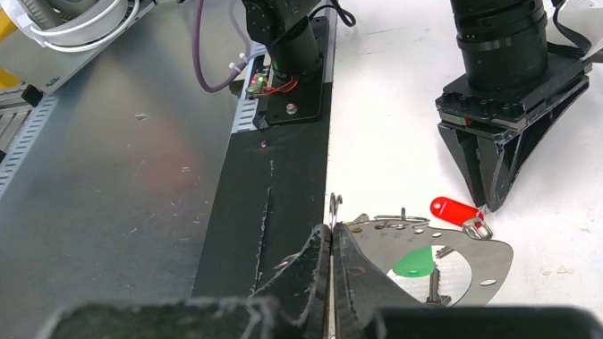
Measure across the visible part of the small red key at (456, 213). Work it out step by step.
Real size ~ 3.8 cm
Opposite edges: (430, 204), (471, 218)
Apparent size = sqrt((471 - 430)**2 + (218 - 204)**2) = 43 px
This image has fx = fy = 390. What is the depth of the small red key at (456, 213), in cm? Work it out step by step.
Distance = focal length * real size / apparent size = 390 * 3.8 / 43 = 34.5 cm
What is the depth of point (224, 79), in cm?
54.4
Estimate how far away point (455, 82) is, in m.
0.311
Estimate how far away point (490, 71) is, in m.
0.271
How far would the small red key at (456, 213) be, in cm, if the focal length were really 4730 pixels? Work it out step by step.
Distance = focal length * real size / apparent size = 4730 * 3.8 / 43 = 418.0 cm
